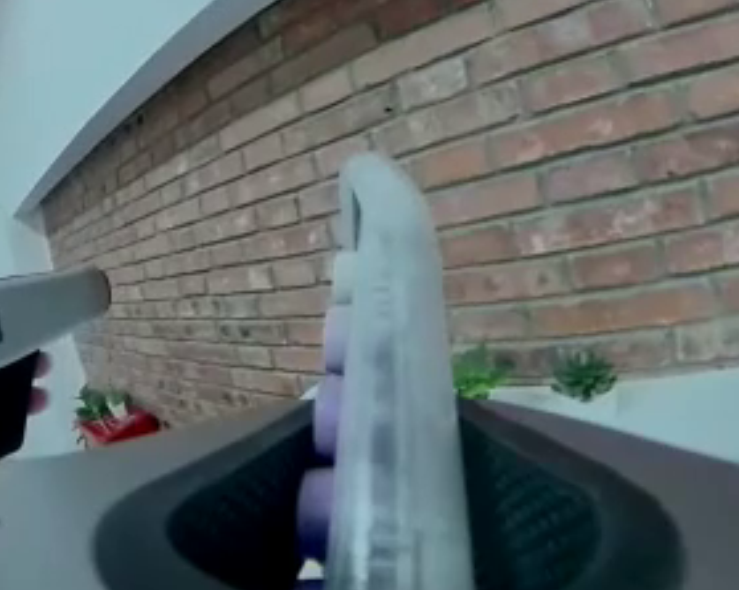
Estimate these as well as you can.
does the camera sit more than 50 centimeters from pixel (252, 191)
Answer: Yep
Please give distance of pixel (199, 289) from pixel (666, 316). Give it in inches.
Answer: 36.0 inches
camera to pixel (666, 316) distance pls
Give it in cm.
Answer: 42.2 centimeters
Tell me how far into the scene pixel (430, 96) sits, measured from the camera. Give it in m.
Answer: 0.492 meters
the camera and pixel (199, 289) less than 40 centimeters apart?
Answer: Nope
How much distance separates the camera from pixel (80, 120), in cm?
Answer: 82.1 centimeters
